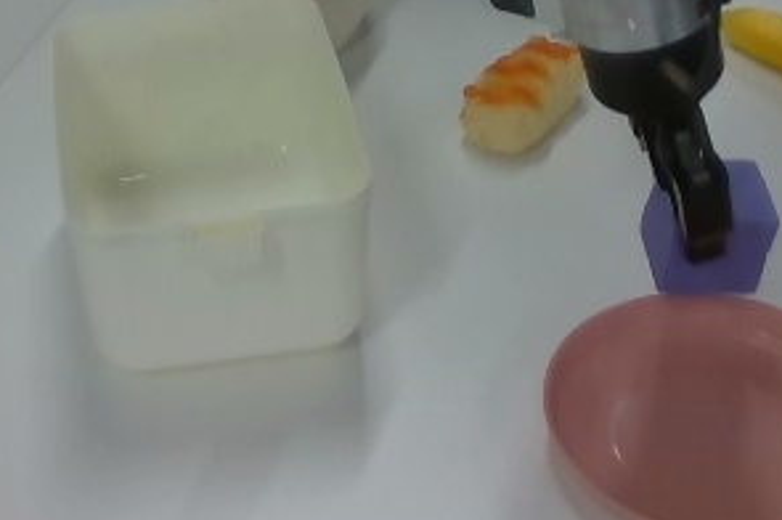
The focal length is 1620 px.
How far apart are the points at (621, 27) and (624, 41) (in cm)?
0.9
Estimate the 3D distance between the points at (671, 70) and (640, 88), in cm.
2.0
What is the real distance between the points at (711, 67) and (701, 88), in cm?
1.3
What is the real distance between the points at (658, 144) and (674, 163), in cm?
1.5
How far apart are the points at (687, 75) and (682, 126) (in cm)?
3.3
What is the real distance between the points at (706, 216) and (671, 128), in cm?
5.3
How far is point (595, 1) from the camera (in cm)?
82.2
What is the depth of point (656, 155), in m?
0.91
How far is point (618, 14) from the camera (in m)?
0.82
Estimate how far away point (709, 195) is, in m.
0.87
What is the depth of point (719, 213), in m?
0.89
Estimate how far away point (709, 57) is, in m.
0.86
